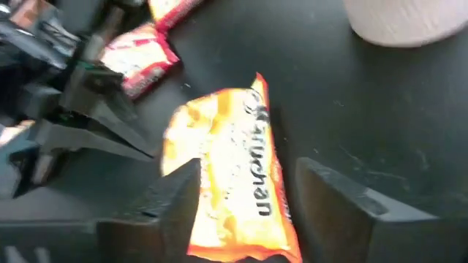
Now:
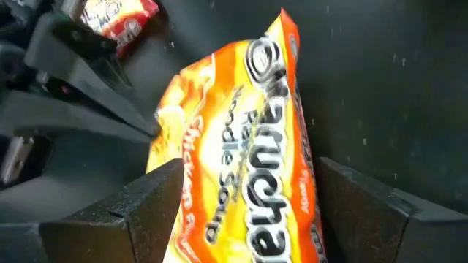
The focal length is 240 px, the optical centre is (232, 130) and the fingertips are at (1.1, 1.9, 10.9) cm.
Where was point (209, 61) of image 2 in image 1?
[210, 98]
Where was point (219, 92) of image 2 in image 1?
[221, 118]
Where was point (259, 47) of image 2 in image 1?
[249, 93]
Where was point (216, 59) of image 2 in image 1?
[217, 97]
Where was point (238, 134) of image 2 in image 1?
[238, 143]
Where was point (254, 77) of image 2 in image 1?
[246, 110]
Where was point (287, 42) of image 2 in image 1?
[265, 93]
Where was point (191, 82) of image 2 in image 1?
[196, 111]
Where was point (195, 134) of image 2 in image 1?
[206, 144]
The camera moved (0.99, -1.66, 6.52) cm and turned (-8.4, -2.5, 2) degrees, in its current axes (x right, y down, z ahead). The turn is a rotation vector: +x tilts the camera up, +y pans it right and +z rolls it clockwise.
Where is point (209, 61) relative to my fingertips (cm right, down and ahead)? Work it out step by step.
Same point in image 1: (210, 98)
Lens distortion: small
With the camera's turn undone = (210, 98) rotated by (8.4, 2.5, -2) degrees = (218, 62)
Parallax in x = 218 - 209 = 9 px, too small to triangulate
Depth by eye ~ 13.2 cm
Right of the camera = (x - centre x) * depth / focal length = (209 - 232) * 13.2 / 240 = -1.3 cm
Down from the camera = (y - centre y) * depth / focal length = (61 - 130) * 13.2 / 240 = -3.8 cm
Offset = (right, down, depth) - fingertips = (-1.3, -3.8, 13.2) - (1.1, 1.9, 10.9) = (-2.4, -5.7, 2.3) cm
If I closed now, would that point be between the fingertips? no
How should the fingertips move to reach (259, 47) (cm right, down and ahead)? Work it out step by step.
Same point in image 1: (249, 93)
Lens distortion: small
With the camera's turn undone = (249, 93) rotated by (8.4, 2.5, -2) degrees = (258, 55)
Parallax in y = 55 - 47 = 8 px, too small to triangulate
Depth by eye ~ 11.0 cm
Right of the camera = (x - centre x) * depth / focal length = (259 - 232) * 11.0 / 240 = 1.2 cm
Down from the camera = (y - centre y) * depth / focal length = (47 - 130) * 11.0 / 240 = -3.8 cm
Offset = (right, down, depth) - fingertips = (1.2, -3.8, 11.0) - (1.1, 1.9, 10.9) = (0.1, -5.7, 0.1) cm
If I closed now, would that point be between the fingertips? no
